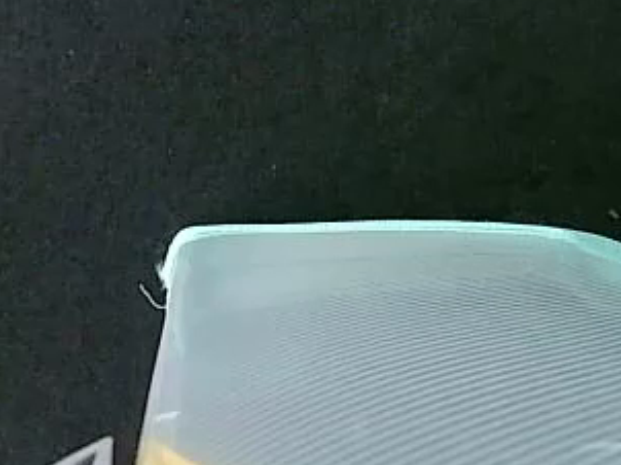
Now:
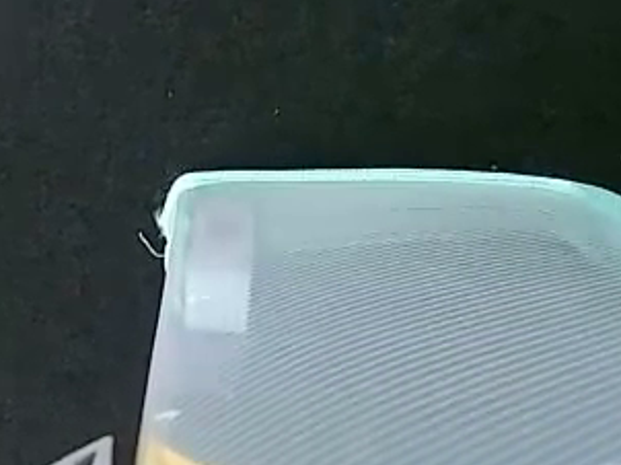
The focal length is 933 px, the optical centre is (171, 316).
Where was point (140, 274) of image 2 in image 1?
[141, 325]
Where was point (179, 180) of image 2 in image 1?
[180, 233]
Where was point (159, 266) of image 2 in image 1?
[159, 316]
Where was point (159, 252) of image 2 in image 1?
[160, 303]
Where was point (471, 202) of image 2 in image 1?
[464, 255]
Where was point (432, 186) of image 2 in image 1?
[426, 239]
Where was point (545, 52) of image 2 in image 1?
[534, 111]
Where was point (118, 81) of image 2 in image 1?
[120, 137]
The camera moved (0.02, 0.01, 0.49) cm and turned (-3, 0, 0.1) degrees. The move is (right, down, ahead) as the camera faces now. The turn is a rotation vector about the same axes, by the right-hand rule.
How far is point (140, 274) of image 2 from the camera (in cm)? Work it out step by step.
Same point in image 1: (141, 325)
Lens distortion: small
Corrected for the turn = (141, 325) rotated by (3, 0, -0.1) degrees = (141, 276)
Parallax in y = 276 - 274 = 2 px, too small to triangulate
Estimated depth ≈ 27.9 cm
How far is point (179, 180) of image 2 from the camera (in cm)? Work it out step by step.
Same point in image 1: (180, 233)
Lens distortion: small
Corrected for the turn = (180, 233) rotated by (3, 0, -0.1) degrees = (180, 183)
Parallax in y = 183 - 180 = 3 px, too small to triangulate
Estimated depth ≈ 27.8 cm
